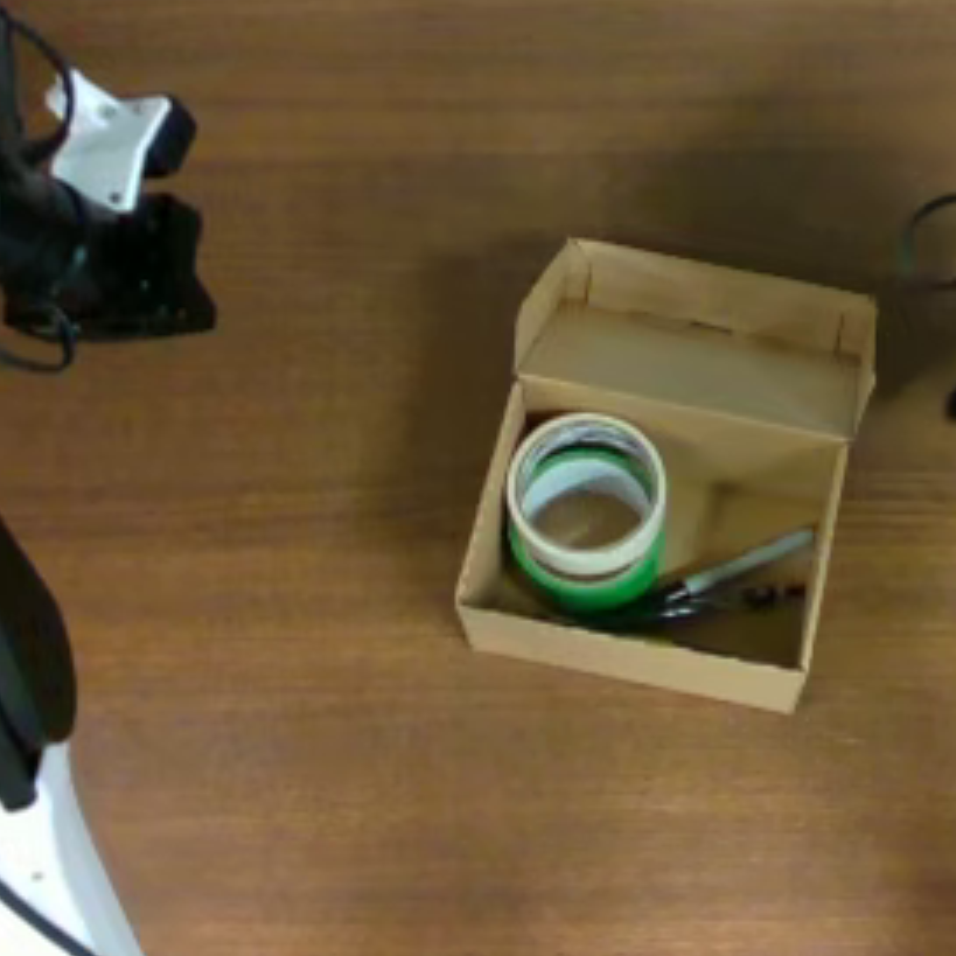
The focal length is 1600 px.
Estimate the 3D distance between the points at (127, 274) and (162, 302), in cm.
2.9
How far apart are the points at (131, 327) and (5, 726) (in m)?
0.32
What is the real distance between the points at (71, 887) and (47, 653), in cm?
10.5
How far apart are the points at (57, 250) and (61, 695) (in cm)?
26.8
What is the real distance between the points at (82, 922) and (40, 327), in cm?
33.1
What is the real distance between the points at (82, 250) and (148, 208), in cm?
4.8
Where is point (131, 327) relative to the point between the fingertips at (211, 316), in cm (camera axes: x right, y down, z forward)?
-1.9, 1.3, -8.2
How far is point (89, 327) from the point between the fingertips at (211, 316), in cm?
9.8
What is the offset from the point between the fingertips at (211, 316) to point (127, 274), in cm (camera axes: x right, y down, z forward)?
-1.5, -1.2, -10.1
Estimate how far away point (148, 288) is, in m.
0.79
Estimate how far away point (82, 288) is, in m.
0.78
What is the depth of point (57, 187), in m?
0.77
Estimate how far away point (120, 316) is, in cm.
79.7
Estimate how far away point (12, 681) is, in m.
0.54
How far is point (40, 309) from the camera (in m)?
0.82
